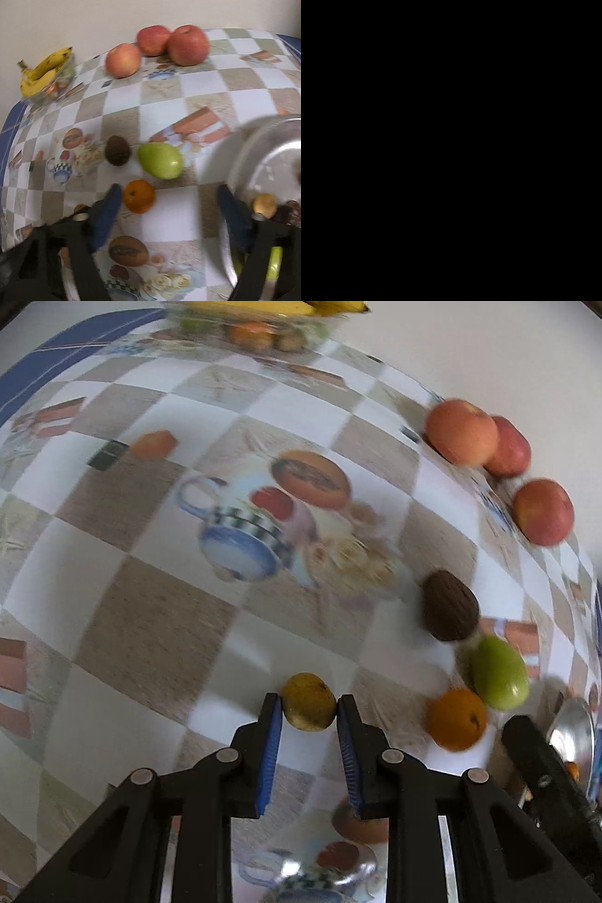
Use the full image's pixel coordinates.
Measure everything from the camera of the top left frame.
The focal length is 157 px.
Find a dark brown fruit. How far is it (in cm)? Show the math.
Pixel: (117, 150)
Edges: (107, 162), (126, 140)
Span in pixels = sqrt((126 - 107)**2 + (162 - 140)**2) = 29 px
Physical span ~ 3.6 cm
Distance = focal length * physical span / span in pixels = 157 * 3.6 / 29 = 19.5 cm
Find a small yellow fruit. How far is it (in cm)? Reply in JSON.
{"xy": [265, 204], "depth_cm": 12.7}
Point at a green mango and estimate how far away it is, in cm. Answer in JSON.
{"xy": [160, 160], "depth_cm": 15.7}
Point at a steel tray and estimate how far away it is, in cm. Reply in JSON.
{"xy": [253, 138], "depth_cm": 14.8}
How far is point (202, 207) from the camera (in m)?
0.159
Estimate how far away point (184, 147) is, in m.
0.192
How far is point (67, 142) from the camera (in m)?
0.238
